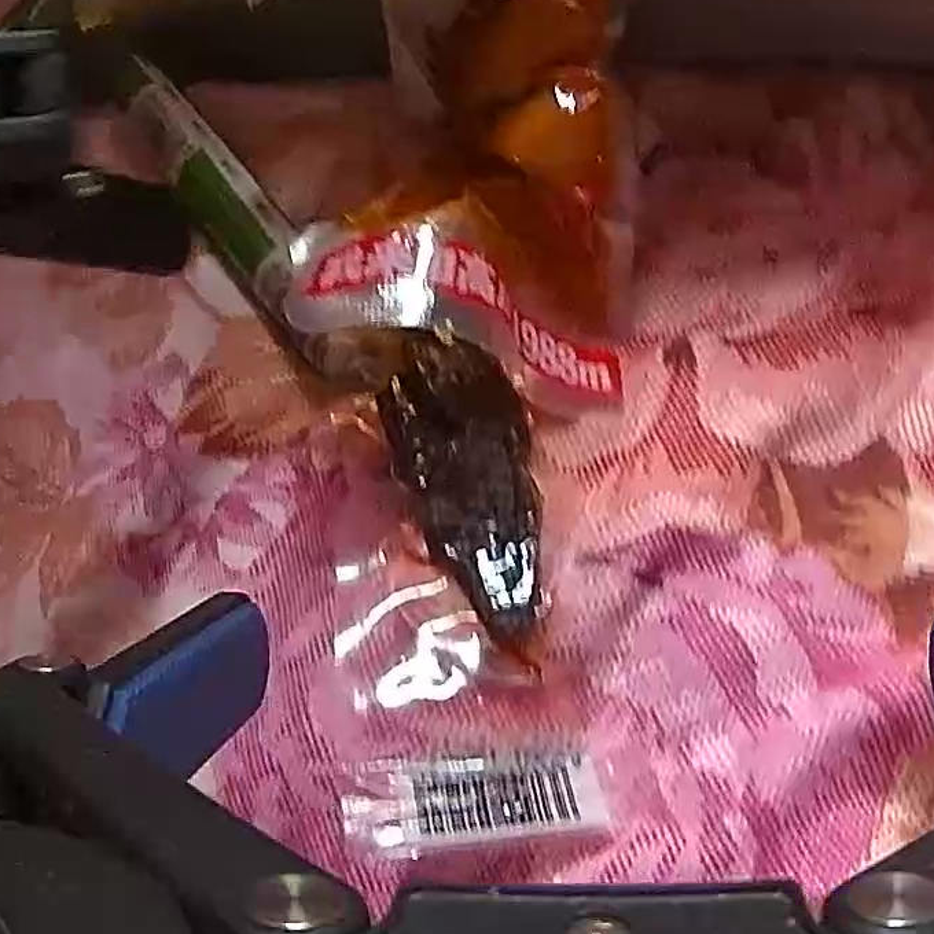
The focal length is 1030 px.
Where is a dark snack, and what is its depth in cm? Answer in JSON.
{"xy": [452, 418], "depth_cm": 19.2}
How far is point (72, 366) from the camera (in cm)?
23.1
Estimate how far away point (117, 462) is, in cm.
21.3
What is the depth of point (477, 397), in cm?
19.6
